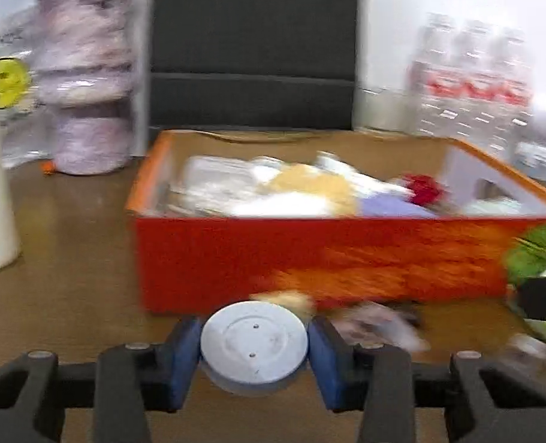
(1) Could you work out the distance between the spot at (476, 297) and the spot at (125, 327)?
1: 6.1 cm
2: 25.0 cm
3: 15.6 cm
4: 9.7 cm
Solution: 2
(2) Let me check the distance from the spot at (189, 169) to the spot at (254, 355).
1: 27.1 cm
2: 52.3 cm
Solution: 1
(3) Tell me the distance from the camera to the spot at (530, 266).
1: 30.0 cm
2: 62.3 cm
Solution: 1
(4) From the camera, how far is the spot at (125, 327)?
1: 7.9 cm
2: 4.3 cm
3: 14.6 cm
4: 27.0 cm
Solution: 4
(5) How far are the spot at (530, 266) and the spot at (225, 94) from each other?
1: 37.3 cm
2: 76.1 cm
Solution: 1
